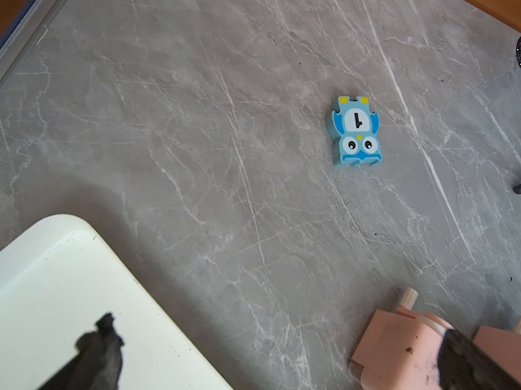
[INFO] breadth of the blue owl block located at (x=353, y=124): 5.4 centimeters
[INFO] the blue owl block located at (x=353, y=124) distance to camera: 34.5 centimeters
